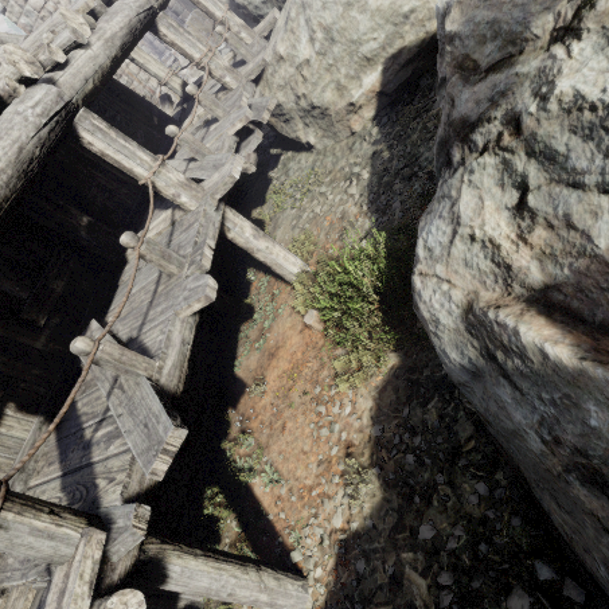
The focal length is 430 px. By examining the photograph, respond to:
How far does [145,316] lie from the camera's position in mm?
5447

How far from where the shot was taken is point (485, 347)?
2843 mm

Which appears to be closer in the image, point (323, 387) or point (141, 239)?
point (141, 239)

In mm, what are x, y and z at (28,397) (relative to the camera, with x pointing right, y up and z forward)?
(-3574, -1219, 5666)

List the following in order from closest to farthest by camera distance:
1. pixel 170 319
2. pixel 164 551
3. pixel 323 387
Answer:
pixel 164 551, pixel 170 319, pixel 323 387

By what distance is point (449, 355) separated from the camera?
3.33 meters

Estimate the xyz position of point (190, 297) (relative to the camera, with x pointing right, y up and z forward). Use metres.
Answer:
(-1.27, 0.06, 4.85)

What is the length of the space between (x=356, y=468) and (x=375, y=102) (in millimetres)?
6471

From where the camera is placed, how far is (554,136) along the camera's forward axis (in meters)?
2.29

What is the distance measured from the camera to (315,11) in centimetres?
767

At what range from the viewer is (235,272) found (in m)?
9.57

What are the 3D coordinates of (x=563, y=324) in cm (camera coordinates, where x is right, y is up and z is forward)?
(142, -11, 231)

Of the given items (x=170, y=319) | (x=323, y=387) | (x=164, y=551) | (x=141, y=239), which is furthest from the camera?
(x=323, y=387)

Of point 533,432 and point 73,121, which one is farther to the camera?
point 73,121

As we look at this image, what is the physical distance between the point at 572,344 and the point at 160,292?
15.4 ft

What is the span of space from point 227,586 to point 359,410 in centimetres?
234

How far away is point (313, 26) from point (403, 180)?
11.2 ft

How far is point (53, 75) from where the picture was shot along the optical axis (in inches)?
229

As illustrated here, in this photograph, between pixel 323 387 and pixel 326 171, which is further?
pixel 326 171

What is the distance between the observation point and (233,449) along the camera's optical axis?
21.9 feet

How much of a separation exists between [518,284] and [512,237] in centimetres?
30

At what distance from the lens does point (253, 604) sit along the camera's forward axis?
4203 mm

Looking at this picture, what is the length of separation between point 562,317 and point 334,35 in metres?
7.16
